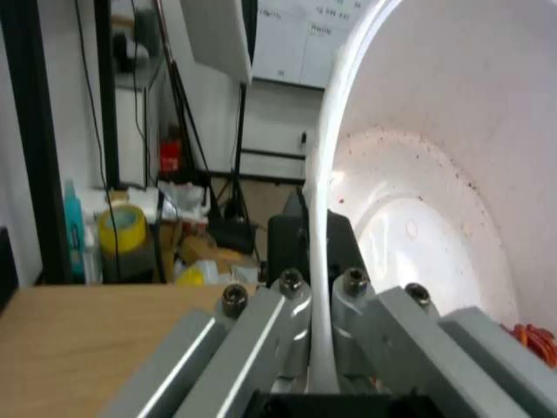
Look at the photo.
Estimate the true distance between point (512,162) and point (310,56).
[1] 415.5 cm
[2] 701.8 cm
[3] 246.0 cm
[3]

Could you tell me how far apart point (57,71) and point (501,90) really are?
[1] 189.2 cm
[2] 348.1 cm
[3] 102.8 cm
[3]

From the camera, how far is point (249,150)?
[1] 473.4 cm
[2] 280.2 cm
[2]

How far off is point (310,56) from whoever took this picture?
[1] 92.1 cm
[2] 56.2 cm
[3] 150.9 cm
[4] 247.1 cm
[4]

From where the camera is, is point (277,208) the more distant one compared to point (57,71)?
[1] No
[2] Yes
[2]

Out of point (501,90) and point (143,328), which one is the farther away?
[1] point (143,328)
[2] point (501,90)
[1]

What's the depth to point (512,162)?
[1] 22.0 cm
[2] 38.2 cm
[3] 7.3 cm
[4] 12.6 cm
[1]

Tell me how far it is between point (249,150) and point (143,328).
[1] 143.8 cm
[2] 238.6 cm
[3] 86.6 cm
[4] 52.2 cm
[2]

